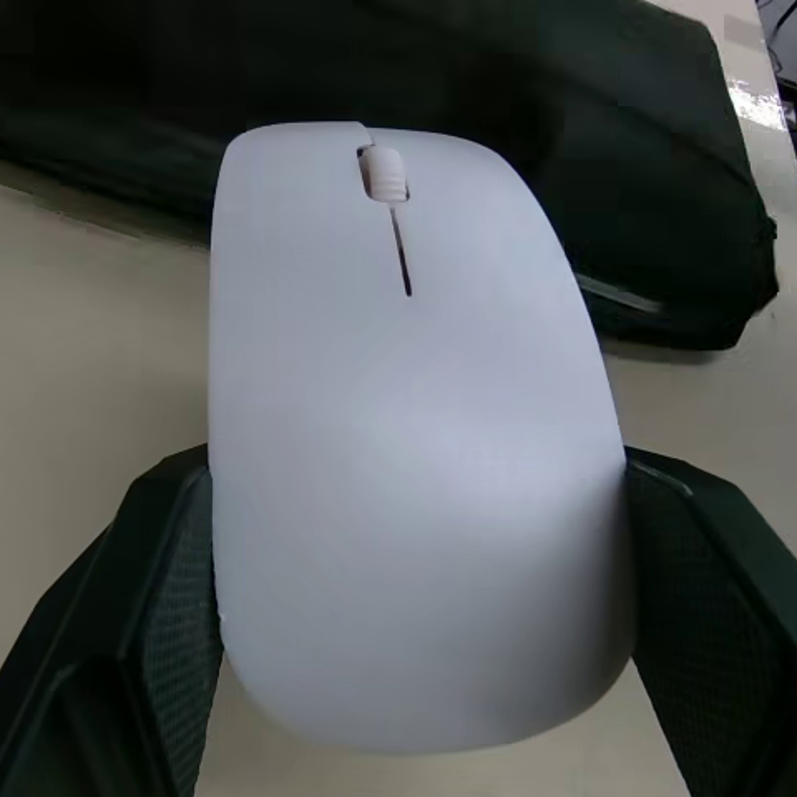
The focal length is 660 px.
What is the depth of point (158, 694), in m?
0.063
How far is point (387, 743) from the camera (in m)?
0.078
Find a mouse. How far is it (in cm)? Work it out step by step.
Location: (415, 455)
Edge pixels: (210, 444), (618, 427)
Size in the image = √((618 - 210)² + (444 - 427)²) = 408 px
Real size ≈ 5.5 cm
Depth = focal length × real size / size in the image = 660 × 5.5 / 408 = 8.9 cm
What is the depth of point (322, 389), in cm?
8.5
